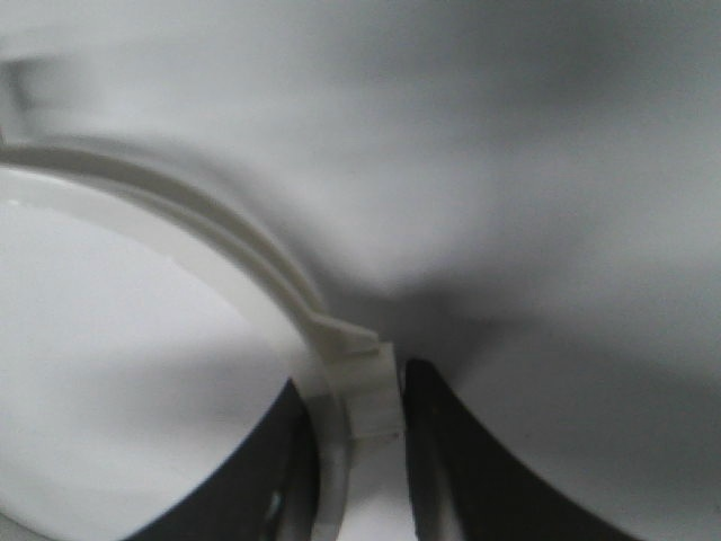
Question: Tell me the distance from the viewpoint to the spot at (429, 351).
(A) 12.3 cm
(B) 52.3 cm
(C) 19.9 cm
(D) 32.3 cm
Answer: A

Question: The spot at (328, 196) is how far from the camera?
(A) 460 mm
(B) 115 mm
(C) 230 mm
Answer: B

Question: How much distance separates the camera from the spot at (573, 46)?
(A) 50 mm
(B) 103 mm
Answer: B

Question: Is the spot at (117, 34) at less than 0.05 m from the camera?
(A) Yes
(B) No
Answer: B

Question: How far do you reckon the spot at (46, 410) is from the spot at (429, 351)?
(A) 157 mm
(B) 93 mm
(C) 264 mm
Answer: B

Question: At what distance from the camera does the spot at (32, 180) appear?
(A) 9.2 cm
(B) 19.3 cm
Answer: A

